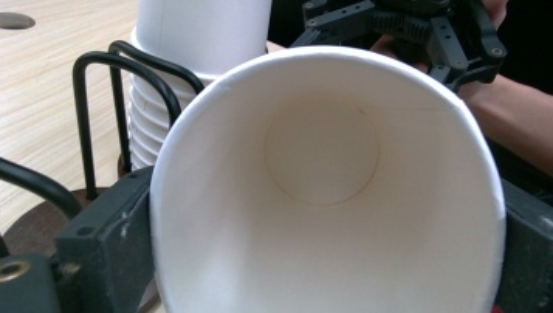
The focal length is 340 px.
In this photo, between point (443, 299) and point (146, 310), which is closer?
point (443, 299)

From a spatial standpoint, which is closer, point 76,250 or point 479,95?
point 76,250

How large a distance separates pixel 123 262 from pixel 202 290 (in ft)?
0.091

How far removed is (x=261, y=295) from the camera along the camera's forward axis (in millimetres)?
99

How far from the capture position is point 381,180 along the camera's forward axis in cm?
13.2

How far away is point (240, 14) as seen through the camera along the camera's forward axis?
186 millimetres

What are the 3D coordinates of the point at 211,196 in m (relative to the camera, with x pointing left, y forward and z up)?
(0.019, 0.098, -0.012)

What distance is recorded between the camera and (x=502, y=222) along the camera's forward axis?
71 millimetres

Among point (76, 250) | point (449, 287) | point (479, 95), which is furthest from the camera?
point (479, 95)

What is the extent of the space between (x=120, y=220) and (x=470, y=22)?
8.95 inches

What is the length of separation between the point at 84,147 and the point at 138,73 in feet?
0.252

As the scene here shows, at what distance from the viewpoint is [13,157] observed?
10.52 inches

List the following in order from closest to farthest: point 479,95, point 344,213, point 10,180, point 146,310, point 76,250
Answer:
point 76,250
point 10,180
point 344,213
point 146,310
point 479,95

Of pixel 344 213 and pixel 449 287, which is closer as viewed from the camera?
pixel 449 287

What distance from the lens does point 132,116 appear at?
0.237 m

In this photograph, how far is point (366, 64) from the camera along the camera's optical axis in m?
0.069

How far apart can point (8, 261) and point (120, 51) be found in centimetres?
16.4

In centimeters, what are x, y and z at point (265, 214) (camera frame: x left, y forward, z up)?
(0.4, 13.0, -2.3)

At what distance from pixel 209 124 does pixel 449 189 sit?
0.062 m

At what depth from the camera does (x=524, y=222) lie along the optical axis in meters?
0.068

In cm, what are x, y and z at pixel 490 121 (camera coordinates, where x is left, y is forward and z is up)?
(-20.7, 32.7, 3.4)

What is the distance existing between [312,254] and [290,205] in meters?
0.029

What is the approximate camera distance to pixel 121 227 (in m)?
0.067
